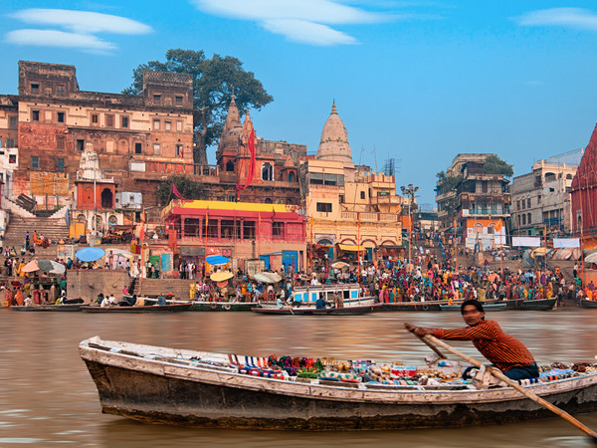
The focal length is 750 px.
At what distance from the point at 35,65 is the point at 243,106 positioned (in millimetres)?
22541

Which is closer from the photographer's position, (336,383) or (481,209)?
(336,383)

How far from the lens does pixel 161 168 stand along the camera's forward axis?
2253 inches

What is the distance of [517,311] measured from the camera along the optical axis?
35.0 meters

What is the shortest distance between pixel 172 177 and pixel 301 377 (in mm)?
48314

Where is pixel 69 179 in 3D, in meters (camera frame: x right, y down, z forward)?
(-16.44, -3.18, 54.06)

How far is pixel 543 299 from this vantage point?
35.5 meters

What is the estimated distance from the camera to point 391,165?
63505 millimetres

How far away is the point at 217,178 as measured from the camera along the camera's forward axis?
57.7 metres

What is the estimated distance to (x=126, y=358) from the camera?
7.92 metres

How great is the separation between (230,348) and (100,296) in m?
16.9

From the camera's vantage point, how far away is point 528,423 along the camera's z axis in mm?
8764

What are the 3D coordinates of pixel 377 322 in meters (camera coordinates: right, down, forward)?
(2.81, 3.48, 26.43)

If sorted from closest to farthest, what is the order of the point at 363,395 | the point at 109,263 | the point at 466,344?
the point at 363,395 < the point at 466,344 < the point at 109,263

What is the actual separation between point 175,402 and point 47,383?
4282mm

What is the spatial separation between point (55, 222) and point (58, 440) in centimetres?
4002

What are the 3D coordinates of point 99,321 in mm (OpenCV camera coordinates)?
(-6917, 3383, 26256)

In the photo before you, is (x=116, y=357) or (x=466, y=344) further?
(x=466, y=344)

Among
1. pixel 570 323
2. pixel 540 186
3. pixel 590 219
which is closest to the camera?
pixel 570 323

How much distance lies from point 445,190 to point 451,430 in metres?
70.9

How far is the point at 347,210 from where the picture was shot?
171 ft

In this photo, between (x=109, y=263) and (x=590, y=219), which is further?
(x=590, y=219)

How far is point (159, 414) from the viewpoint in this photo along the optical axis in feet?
26.9
